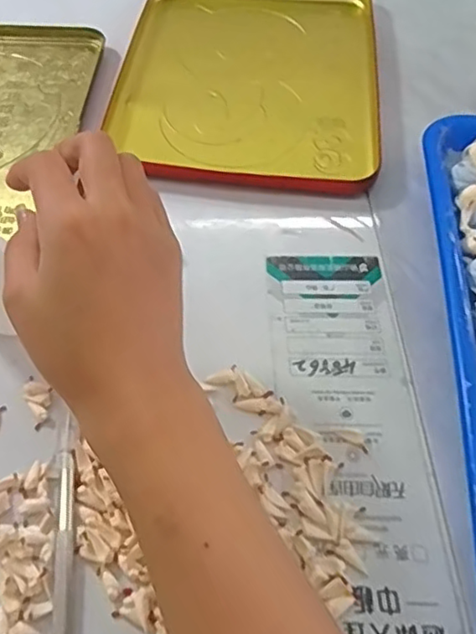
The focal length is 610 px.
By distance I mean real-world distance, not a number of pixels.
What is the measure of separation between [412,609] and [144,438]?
148mm

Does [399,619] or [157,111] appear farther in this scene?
[157,111]

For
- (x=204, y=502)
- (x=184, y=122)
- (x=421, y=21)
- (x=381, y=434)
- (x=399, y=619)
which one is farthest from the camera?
(x=421, y=21)

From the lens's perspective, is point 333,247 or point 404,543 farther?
point 333,247

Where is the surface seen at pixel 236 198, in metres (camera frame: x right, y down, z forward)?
(-0.001, -0.081, 0.411)

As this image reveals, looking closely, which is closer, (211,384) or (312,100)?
(211,384)

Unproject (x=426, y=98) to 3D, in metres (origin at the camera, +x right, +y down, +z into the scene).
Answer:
(0.147, -0.171, 0.475)

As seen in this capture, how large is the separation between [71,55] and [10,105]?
0.07m

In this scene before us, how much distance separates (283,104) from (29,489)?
1.067ft

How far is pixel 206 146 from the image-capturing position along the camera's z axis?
0.45m

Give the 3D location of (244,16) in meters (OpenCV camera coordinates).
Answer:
(0.008, -0.273, 0.524)

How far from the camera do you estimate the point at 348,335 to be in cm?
37.2

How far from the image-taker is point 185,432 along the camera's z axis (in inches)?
9.68

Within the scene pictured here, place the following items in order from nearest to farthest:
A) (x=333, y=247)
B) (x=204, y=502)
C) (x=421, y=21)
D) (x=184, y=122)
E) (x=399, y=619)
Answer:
(x=204, y=502) → (x=399, y=619) → (x=333, y=247) → (x=184, y=122) → (x=421, y=21)

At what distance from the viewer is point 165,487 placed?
242 mm

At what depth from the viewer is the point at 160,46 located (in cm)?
49.3

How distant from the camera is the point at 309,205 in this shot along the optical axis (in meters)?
0.41

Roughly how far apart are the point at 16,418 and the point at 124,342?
0.408ft

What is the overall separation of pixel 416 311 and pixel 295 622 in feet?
0.65

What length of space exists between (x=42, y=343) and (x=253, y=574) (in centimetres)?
11.4

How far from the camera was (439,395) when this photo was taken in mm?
353

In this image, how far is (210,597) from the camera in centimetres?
23.9

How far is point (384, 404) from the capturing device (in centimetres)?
35.2
